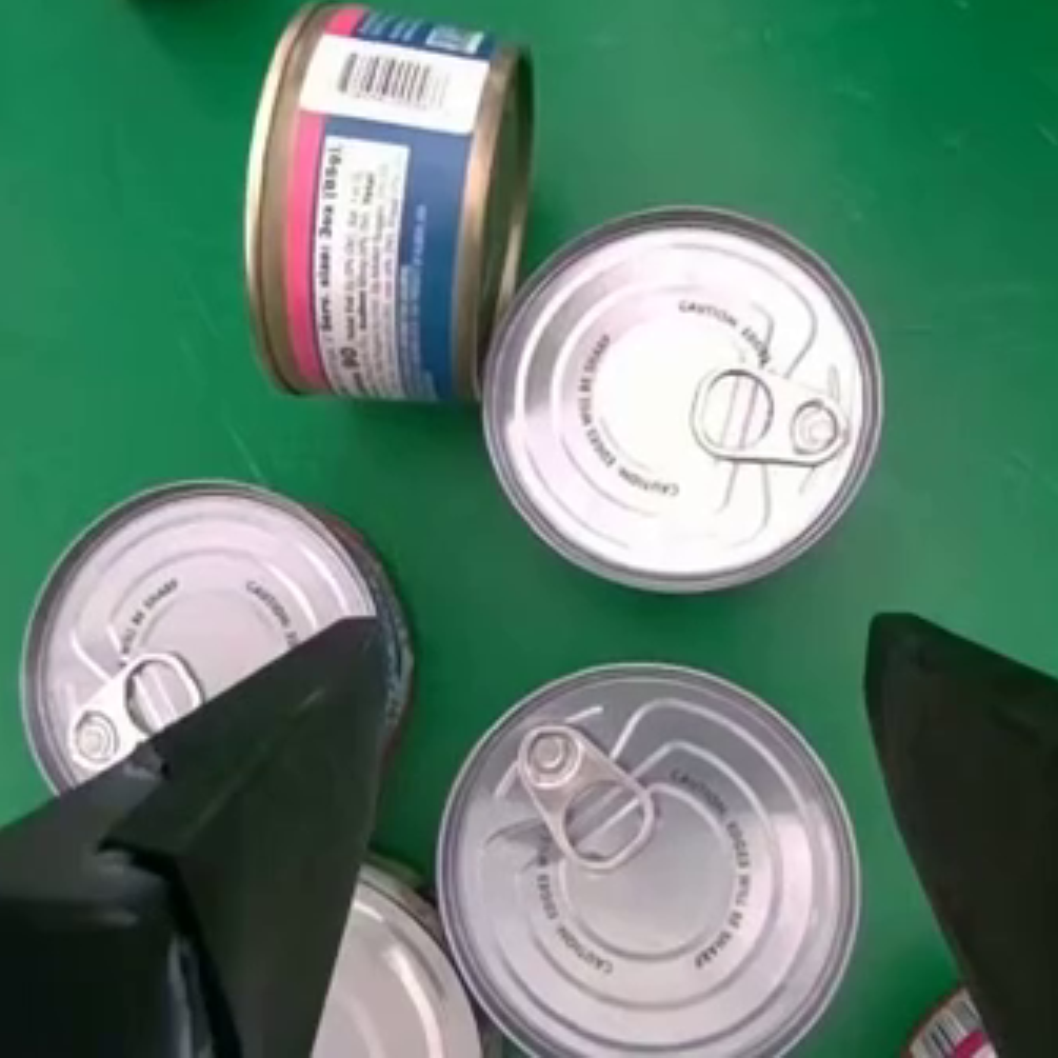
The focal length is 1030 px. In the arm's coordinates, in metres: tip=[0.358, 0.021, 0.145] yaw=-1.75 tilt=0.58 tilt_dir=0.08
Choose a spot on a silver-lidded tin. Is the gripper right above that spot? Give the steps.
Silver-lidded tin: pixel (642, 851)
Where the gripper would land: (668, 677)
Error right in the image ≈ -0.006 m
Error up in the image ≈ -0.035 m
Image right, in the arm's axes = (cos(yaw), sin(yaw)) = (cos(-1.75), sin(-1.75)) = (-0.178, -0.984)
Image up, in the arm's axes = (-sin(yaw), cos(yaw)) = (0.984, -0.178)
Move = error right · image right + error up · image up = -0.006 · (-0.178, -0.984) + (-0.035) · (0.984, -0.178) = (-0.033, 0.012) m
New position = tip + move = (0.358, 0.021) + (-0.033, 0.012) = (0.325, 0.033) m
Distance to move = √((-0.033)² + 0.012²) = 0.035 m
Lined up (within 0.02 m)? 0.035 ≥ 0.02, so no
